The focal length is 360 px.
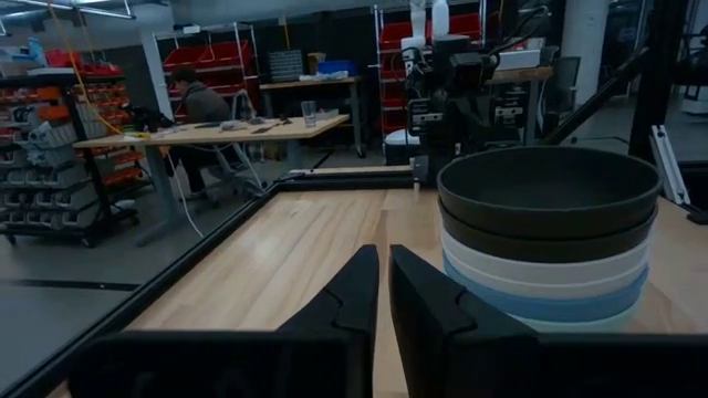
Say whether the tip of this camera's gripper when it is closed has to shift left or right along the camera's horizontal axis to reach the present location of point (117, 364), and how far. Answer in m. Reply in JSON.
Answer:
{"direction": "left", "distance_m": 0.033}

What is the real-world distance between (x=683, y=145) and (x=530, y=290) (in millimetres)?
4943

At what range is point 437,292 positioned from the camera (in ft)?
0.24

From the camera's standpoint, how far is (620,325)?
26.4 cm

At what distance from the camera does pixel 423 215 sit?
0.63 metres

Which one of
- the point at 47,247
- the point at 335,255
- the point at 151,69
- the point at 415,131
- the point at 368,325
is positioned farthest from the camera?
the point at 151,69

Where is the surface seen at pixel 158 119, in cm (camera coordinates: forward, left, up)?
(304.0, 169.0, 70.8)

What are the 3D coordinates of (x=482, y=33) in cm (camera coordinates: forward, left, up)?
(427.6, -152.0, 203.4)

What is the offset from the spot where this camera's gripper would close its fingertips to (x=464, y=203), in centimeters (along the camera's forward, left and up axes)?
(15.7, -7.0, 1.8)

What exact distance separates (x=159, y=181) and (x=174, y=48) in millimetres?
3103

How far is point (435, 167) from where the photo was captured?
749 millimetres

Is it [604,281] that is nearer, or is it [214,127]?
[604,281]

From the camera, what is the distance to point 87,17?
466.8 cm

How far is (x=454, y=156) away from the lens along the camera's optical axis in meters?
0.74

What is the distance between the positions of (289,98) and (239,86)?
76.8 cm

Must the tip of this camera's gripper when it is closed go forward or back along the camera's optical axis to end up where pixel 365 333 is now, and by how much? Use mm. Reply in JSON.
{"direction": "back", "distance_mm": 50}

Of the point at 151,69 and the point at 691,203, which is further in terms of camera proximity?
the point at 151,69

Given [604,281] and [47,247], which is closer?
[604,281]

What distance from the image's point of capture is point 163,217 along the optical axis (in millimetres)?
3482

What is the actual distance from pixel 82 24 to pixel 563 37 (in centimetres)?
627.1

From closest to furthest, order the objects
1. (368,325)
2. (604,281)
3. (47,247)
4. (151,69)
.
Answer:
(368,325) → (604,281) → (47,247) → (151,69)

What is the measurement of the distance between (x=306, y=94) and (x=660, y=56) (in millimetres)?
4739

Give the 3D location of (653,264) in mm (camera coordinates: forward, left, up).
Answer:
(433, -363, -76)

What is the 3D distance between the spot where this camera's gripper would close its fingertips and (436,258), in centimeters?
39.1

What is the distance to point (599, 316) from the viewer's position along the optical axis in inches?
9.97

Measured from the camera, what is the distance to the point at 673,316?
34.8 centimetres

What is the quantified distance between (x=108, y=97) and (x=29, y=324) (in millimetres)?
2322
